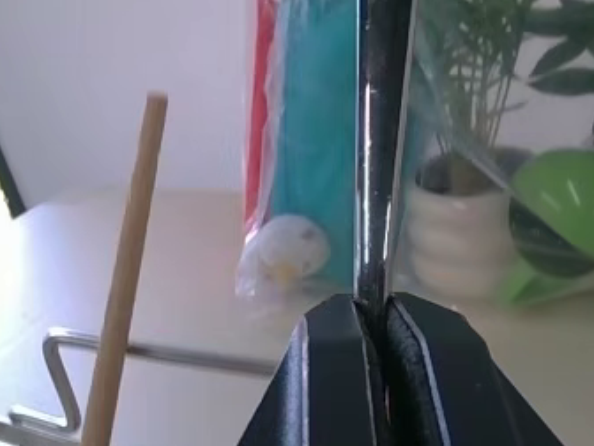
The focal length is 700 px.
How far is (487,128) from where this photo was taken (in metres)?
0.420

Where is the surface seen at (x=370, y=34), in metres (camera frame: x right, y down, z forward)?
(0.009, -0.024, 0.092)

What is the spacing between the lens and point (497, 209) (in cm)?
42.0

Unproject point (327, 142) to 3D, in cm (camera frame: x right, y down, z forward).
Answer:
(2.0, -5.1, 45.1)

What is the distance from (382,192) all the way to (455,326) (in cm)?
2.1

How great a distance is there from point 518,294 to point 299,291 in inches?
5.84

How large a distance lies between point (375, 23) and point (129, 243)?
80 mm

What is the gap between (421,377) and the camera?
0.238 feet

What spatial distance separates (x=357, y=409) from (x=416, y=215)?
1.282ft

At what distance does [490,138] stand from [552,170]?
46 mm

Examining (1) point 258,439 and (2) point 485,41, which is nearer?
(1) point 258,439

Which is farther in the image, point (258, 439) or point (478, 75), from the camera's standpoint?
point (478, 75)

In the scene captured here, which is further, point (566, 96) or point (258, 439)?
point (566, 96)

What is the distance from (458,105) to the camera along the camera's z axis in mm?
422

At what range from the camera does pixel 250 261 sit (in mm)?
480

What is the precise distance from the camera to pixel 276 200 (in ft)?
1.534

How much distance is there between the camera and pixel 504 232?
421 millimetres

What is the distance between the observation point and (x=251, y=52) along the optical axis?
0.492 m

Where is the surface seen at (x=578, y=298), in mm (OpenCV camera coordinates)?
(165, 44, 412)

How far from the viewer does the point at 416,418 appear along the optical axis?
7.0 cm
